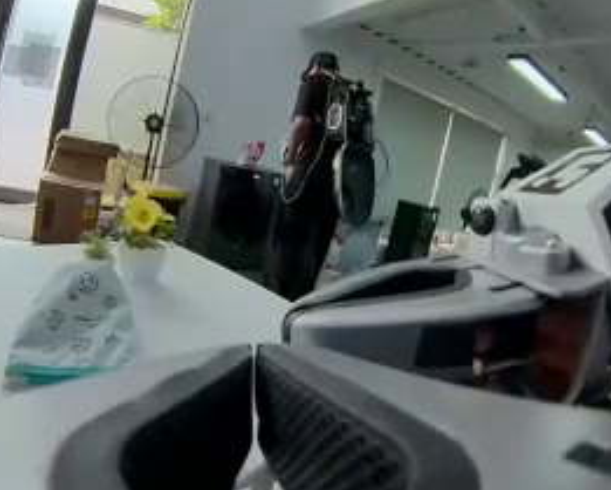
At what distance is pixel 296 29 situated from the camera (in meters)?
3.163

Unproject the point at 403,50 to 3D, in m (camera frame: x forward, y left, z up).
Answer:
(3.935, -1.296, 2.354)

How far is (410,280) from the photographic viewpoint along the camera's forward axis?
7.45 inches

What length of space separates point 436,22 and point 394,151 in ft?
5.819

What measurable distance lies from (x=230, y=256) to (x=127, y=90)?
5.544 ft

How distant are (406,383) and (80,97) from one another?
11.494ft

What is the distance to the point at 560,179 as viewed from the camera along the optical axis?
166 millimetres

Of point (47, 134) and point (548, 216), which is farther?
point (47, 134)

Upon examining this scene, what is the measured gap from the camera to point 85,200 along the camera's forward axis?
224.6 cm

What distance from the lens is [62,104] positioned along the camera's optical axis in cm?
248.7

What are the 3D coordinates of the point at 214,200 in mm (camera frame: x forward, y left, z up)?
(2665, 708, 337)

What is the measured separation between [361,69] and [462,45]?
1.158m

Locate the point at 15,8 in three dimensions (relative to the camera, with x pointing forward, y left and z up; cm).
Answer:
(199.3, 253.3, 200.7)

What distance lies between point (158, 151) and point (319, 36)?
2089 millimetres

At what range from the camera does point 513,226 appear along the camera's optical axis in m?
0.175

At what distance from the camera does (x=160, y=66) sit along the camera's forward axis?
2.886 meters

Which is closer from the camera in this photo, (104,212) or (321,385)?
(321,385)

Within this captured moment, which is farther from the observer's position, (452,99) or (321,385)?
(452,99)

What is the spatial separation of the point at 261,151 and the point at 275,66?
1.000 metres

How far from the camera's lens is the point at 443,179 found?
198.70 inches

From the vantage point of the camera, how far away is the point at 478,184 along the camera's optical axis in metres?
5.407

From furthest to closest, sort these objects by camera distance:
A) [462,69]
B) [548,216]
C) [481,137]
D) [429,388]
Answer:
[481,137]
[462,69]
[548,216]
[429,388]

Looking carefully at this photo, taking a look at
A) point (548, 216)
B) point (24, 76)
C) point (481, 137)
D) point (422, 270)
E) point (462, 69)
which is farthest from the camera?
point (481, 137)
